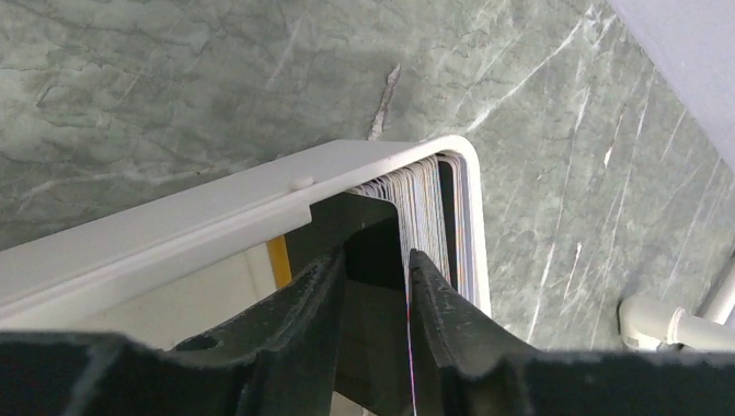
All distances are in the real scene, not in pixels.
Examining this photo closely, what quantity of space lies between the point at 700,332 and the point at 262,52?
402mm

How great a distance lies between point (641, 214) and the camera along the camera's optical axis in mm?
412

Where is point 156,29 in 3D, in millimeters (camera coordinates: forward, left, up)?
(150, 66, 56)

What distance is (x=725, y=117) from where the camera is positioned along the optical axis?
0.426 m

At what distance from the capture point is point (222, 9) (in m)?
0.161

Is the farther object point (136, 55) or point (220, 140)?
point (220, 140)

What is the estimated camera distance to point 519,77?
0.264m

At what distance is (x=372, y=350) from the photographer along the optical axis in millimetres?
157

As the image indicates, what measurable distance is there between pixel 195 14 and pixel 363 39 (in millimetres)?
68

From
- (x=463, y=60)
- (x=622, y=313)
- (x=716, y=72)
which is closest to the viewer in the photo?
(x=463, y=60)

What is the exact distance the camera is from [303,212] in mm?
125

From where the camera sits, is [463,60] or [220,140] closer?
[220,140]

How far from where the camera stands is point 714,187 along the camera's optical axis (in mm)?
534

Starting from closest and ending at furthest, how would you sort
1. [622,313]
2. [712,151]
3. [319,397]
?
[319,397] < [622,313] < [712,151]

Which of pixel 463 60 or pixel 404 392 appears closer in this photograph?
pixel 404 392

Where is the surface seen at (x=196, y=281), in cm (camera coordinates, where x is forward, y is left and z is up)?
(17.3, 6.1, -2.6)

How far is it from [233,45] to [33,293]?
0.333 ft

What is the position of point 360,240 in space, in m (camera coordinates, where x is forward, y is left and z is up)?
(0.149, 0.002, -0.010)

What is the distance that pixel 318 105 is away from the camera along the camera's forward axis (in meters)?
0.190

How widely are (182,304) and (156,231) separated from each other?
0.056 metres

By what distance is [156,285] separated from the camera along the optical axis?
10.8 centimetres

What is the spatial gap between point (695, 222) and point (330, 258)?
542 mm

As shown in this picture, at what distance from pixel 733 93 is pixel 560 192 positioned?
203 millimetres
